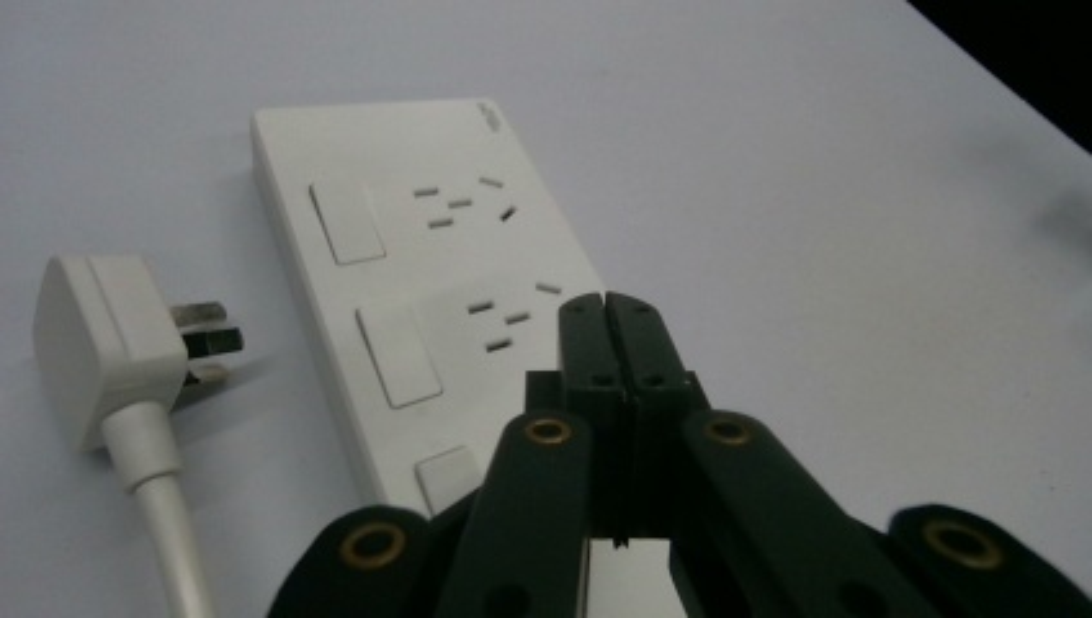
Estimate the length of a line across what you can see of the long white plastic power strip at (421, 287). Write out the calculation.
Physical span: about 8.5 cm
Opposite edges: (312, 323), (572, 239)
Span in the image = sqrt((572 - 312)^2 + (323 - 239)^2) = 273 px
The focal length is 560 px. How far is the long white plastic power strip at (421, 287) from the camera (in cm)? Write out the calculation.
Distance = focal length * physical span / span in the image = 560 * 8.5 / 273 = 17.4 cm
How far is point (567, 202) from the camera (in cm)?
23.1
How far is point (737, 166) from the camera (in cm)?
28.6
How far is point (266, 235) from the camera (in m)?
0.18
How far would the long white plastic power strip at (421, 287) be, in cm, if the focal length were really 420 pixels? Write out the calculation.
Distance = focal length * physical span / span in the image = 420 * 8.5 / 273 = 13.1 cm
